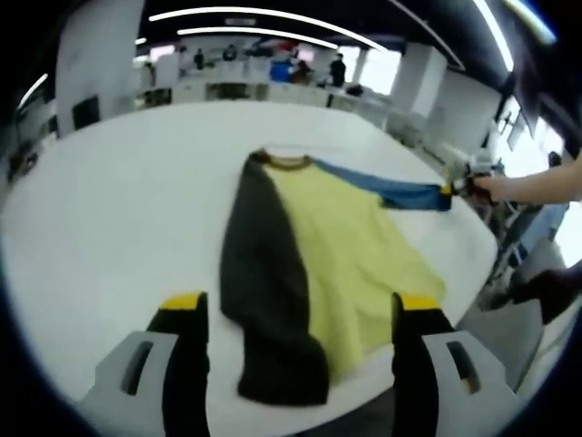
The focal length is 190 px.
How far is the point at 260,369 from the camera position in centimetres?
14.4

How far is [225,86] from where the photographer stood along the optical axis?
2460mm

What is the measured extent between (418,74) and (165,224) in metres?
4.743

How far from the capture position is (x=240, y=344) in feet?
0.539

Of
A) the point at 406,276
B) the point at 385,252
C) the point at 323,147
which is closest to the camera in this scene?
the point at 406,276

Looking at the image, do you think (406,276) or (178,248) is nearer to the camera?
(178,248)

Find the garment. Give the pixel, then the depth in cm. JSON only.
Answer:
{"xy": [309, 263], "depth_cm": 25.4}

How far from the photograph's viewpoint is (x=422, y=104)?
10.116ft

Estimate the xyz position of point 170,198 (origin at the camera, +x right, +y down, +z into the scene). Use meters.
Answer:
(-0.232, -0.028, 0.296)

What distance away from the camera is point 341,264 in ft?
0.860

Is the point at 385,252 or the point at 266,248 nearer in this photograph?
the point at 266,248

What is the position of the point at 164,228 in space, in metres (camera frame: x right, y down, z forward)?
(-0.208, 0.023, 0.248)

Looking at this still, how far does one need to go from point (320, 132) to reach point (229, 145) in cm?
35.5

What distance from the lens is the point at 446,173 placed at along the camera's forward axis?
1759 mm

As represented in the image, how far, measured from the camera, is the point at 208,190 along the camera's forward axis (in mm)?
329

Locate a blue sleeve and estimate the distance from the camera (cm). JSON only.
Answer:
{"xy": [391, 189], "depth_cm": 46.2}

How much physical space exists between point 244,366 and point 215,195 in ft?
0.905

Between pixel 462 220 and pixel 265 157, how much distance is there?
610mm

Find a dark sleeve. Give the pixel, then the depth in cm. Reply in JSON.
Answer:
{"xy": [265, 291], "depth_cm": 19.8}

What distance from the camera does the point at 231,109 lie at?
729 millimetres
